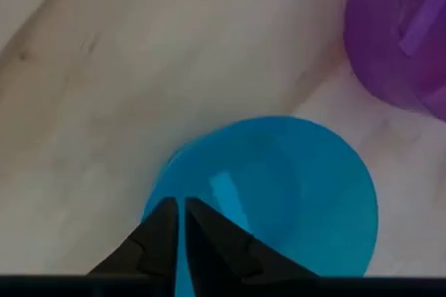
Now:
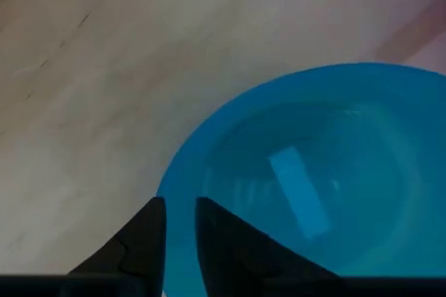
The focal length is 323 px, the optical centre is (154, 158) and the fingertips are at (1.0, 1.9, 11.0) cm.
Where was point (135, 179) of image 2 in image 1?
[117, 204]
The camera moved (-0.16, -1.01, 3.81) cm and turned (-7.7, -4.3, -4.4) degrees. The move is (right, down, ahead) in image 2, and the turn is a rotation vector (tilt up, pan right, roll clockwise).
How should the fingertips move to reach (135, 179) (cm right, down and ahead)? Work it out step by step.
Same point in image 1: (117, 204)
Lens distortion: small
Without the rotation = (117, 204) rotated by (7.7, 4.3, 4.4) degrees = (140, 158)
Shift in y = 158 - 179 = -21 px
Pixels from centre = 158 - 158 = 0 px
Depth = (focal length * move down - pixels from centre * move ahead) / shift = (323 * (-1.01) - 0 * 3.81) / (-21) = (-326.23 - 0) / (-21) = -326.23 / (-21) = 15.5 cm
Right of the camera = (x - centre x) * depth / focal length = (135 - 154) * 15.5 / 323 = -0.9 cm
Down from the camera = (y - centre y) * depth / focal length = (179 - 158) * 15.5 / 323 = 1.0 cm
From the fingertips = (right, down, depth) - fingertips = (-0.9, 1.0, 15.5) - (1.0, 1.9, 11.0) = (-1.9, -0.9, 4.5) cm
Between the fingers? no
